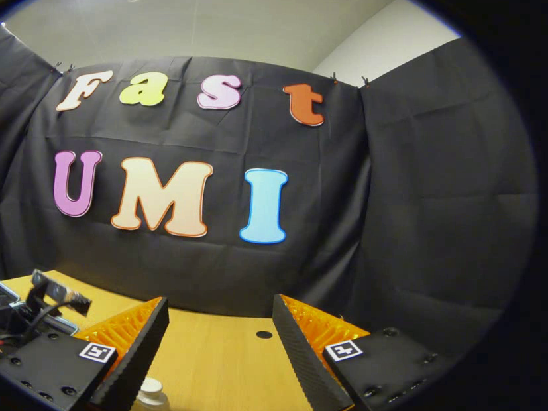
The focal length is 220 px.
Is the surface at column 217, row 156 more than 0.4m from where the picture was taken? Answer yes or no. yes
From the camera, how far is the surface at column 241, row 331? 0.635m
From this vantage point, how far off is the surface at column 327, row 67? 1.873m
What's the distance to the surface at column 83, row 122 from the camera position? 0.623m
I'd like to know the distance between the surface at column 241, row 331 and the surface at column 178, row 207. 0.579m
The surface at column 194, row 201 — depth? 0.752m
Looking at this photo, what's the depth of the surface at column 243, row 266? 0.766m
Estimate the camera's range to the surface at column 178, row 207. 0.731m
